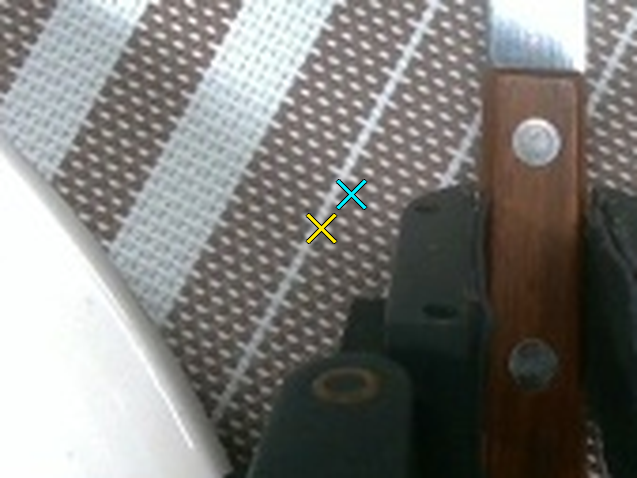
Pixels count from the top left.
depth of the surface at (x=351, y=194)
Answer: 11.3 cm
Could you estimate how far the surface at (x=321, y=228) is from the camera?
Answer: 11.3 cm
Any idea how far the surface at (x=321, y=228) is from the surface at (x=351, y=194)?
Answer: 0.6 cm
